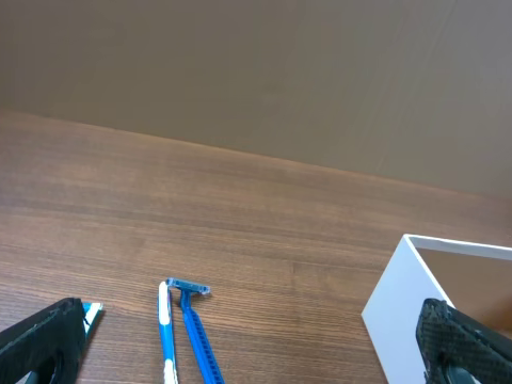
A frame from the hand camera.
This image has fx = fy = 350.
Advance the TCP 30 cm along its approach direction: would it remain short of the blue disposable razor at <190, 288>?
no

Could you work out how far sideways the hand needs to shift to line up with the blue disposable razor at <190, 288>, in centimetres?
left: 5.6 cm

